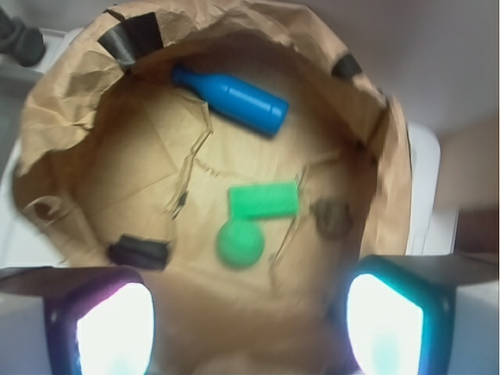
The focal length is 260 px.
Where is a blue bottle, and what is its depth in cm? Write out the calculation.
Position in the image: (240, 101)
Edge pixels: (173, 68), (282, 121)
Size in pixels = √((282 − 173)² + (121 − 68)²) = 121 px
True size ≈ 11.2 cm
Depth = focal length × true size ÷ size in pixels = 260 × 11.2 ÷ 121 = 24.1 cm
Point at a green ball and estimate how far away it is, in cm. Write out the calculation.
Position in the image: (240, 237)
Edge pixels: (216, 243), (264, 243)
Size in pixels = 264 − 216 = 48 px
True size ≈ 3.9 cm
Depth = focal length × true size ÷ size in pixels = 260 × 3.9 ÷ 48 = 21.1 cm
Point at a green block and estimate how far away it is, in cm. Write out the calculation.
Position in the image: (262, 201)
Edge pixels: (230, 204), (298, 198)
Size in pixels = √((298 − 230)² + (204 − 198)²) = 68 px
True size ≈ 6.1 cm
Depth = focal length × true size ÷ size in pixels = 260 × 6.1 ÷ 68 = 23.3 cm
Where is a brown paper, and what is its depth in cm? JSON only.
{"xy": [119, 144], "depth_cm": 24.0}
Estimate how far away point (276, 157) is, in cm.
25.2
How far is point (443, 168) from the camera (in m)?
0.25
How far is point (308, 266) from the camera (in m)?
0.24
